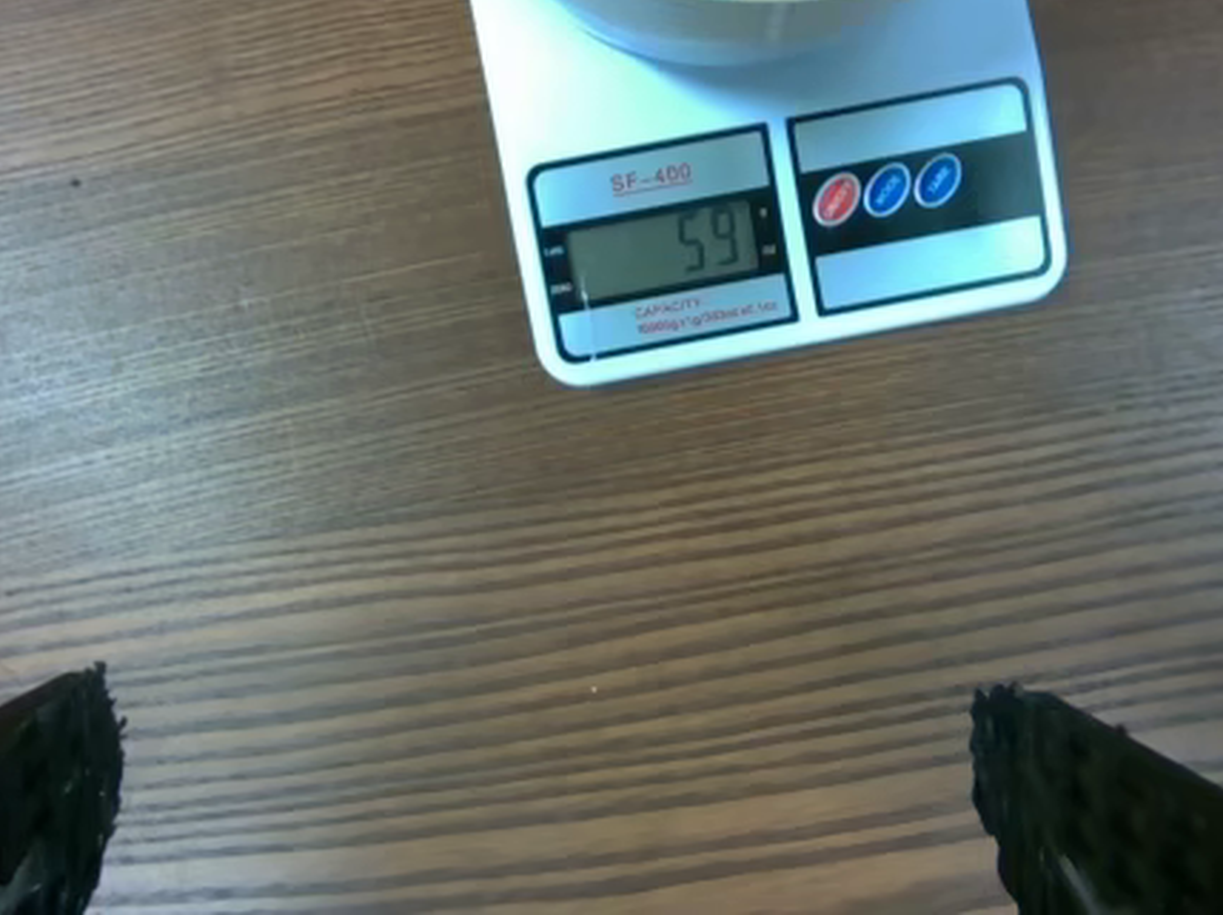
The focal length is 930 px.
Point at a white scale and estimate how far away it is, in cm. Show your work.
Pixel: (805, 200)
Endpoints: (501, 153), (1036, 54)
Apparent span = sqrt((1036 - 501)^2 + (153 - 54)^2) = 544 px
Actual span: about 15.1 cm
Depth = focal length * actual span / apparent span = 930 * 15.1 / 544 = 25.8 cm
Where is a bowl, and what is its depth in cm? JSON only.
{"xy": [677, 21], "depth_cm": 19.1}
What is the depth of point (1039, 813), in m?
0.09
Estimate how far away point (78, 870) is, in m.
0.09
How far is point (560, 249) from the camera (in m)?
0.26
